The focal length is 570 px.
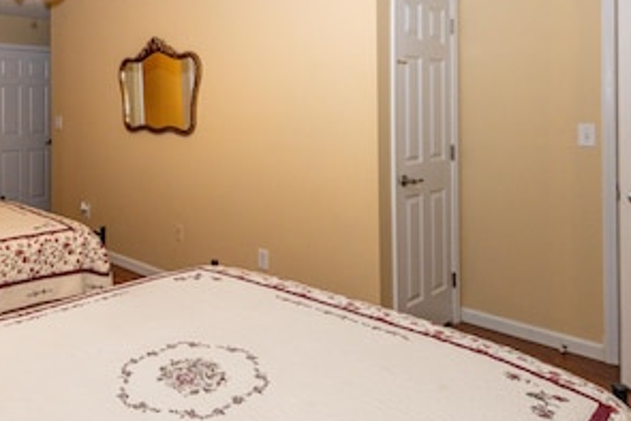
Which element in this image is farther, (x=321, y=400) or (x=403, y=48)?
(x=403, y=48)

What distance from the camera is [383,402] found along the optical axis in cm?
145

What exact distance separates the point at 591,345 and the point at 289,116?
196 cm

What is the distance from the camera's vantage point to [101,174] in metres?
4.56

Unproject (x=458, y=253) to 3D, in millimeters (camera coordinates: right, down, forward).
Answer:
(817, 226, 3917)

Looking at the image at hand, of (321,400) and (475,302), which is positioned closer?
(321,400)

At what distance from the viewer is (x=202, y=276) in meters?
2.29

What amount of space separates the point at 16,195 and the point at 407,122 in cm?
427

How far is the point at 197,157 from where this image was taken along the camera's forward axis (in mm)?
3913

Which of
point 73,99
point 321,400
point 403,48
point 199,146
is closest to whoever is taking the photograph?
point 321,400

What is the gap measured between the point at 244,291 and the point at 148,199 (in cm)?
238

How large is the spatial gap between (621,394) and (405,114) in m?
1.78

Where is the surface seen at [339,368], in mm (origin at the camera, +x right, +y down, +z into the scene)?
(36, 393, 1603)

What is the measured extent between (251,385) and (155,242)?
3.00 meters

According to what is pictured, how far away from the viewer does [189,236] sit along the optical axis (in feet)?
13.3

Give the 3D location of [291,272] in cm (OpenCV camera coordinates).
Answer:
(-18, 36, 360)

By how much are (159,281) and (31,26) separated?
4601mm

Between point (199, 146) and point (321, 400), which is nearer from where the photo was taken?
point (321, 400)

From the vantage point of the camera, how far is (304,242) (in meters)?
3.52

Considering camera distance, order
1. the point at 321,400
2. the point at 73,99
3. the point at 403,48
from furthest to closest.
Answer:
the point at 73,99, the point at 403,48, the point at 321,400

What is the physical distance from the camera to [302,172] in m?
3.46

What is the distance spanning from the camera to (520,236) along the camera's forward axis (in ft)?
12.2

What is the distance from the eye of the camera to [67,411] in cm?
126
